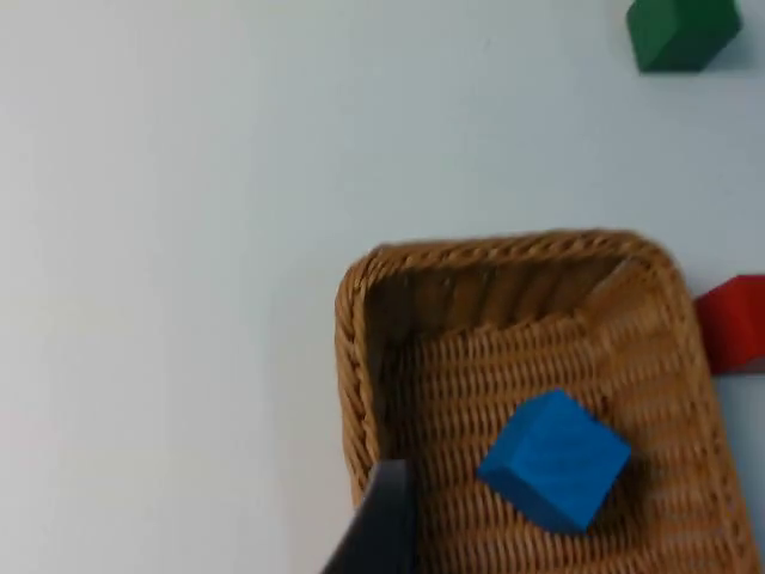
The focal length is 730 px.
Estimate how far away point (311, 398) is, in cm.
41.6
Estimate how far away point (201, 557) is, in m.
0.38
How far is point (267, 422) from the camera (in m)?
0.41
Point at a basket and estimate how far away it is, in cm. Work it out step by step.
Pixel: (360, 360)
Opposite edges: (340, 401), (717, 401)
Apparent span = 717 − 340 = 377 px
Actual span ≈ 20.3 cm
Distance from the camera = focal length × actual span / apparent span = 730 × 20.3 / 377 = 39.3 cm
